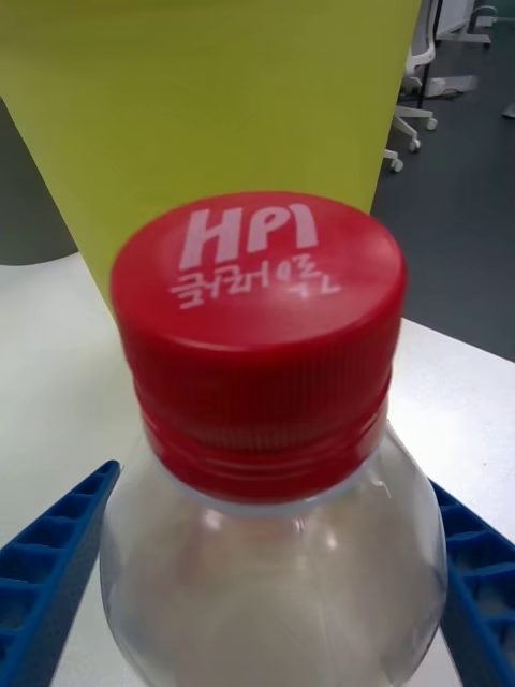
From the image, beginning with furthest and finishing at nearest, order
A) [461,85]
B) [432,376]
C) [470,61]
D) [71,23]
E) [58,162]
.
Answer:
[470,61], [461,85], [432,376], [58,162], [71,23]

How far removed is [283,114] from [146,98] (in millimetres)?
48

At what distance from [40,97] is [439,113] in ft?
12.572

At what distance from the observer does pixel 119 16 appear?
0.123 metres

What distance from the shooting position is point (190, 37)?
0.126 m

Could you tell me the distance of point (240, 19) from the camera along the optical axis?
0.407 feet

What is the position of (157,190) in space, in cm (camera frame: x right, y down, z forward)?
(-3.8, -6.2, 16.7)

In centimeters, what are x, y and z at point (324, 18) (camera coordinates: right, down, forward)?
(2.3, -10.4, 13.1)

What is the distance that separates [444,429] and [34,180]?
0.411 metres

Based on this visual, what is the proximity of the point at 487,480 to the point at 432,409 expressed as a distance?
0.185 feet

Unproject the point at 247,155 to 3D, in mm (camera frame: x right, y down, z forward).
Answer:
(-2, -72, 157)

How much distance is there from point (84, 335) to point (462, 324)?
4.773ft

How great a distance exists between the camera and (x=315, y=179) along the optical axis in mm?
177

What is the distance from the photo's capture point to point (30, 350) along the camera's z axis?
0.355 metres

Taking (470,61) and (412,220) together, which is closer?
(412,220)

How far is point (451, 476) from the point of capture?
25.2 cm

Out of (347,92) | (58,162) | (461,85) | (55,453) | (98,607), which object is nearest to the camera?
(347,92)

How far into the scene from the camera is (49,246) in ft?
1.465

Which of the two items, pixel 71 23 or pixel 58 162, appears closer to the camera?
pixel 71 23

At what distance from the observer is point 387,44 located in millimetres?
154

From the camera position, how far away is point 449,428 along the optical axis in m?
0.275

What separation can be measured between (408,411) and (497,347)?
4.383 ft

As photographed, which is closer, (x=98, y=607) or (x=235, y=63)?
(x=235, y=63)
